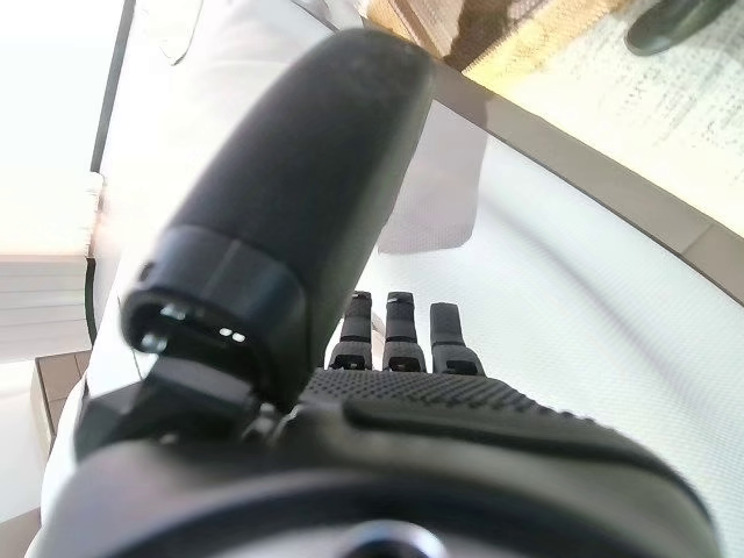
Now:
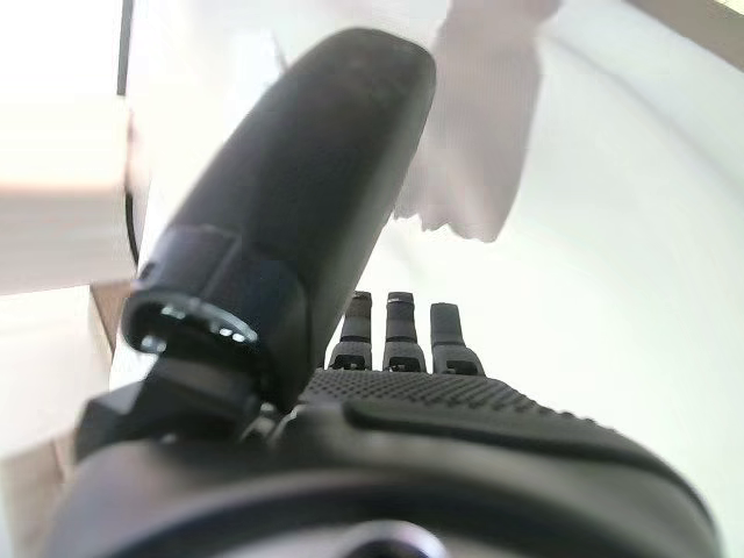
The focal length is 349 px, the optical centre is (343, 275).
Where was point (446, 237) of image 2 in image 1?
hidden
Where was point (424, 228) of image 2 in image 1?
hidden
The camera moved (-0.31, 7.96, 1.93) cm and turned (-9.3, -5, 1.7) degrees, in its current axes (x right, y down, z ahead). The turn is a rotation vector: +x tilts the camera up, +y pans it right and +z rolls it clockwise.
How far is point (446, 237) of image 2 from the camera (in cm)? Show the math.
Match in image 1: hidden, so can't triangulate
Estimated depth: about 29.2 cm
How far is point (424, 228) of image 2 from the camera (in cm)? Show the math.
Match in image 1: hidden, so can't triangulate
Estimated depth: about 30.2 cm
